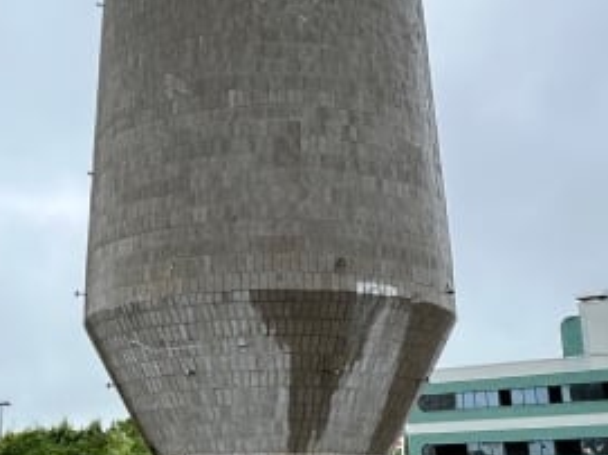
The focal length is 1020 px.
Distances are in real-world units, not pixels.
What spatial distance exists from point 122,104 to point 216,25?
3.18 metres

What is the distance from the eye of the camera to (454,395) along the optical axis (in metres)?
70.3

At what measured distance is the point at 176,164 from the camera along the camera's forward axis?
23653 millimetres

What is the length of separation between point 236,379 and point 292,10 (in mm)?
8790

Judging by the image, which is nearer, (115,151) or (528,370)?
(115,151)

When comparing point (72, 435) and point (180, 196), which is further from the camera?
point (72, 435)

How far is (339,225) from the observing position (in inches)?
906

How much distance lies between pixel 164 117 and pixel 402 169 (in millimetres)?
5804

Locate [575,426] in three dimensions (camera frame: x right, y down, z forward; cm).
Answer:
(1617, 1190, 6457)

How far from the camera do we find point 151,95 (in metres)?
24.6

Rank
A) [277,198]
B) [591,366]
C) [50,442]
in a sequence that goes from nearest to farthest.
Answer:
[277,198]
[50,442]
[591,366]

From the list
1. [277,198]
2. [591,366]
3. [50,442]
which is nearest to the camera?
[277,198]

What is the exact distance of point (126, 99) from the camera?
989 inches

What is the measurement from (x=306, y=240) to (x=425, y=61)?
24.4ft

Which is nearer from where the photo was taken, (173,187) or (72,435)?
(173,187)

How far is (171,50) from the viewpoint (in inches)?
968

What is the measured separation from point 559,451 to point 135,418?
45.8 m

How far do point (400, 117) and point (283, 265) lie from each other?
5158 millimetres

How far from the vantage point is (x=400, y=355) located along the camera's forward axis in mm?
24017

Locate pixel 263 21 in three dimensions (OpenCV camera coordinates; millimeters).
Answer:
(-980, -4933, 24103)

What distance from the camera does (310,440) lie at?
2261cm

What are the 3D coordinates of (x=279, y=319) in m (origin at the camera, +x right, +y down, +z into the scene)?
(-0.57, 1.96, 22.35)

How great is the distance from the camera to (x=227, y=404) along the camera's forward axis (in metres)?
22.5
